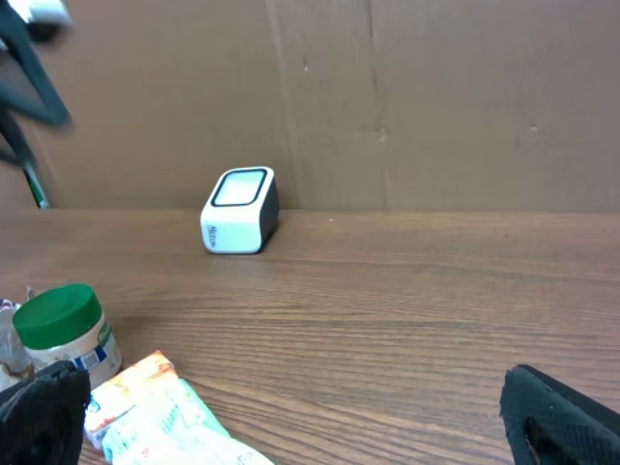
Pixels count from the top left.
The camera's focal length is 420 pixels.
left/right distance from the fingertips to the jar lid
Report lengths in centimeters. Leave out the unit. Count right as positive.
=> -20.4
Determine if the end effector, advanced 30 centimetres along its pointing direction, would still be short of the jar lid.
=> no
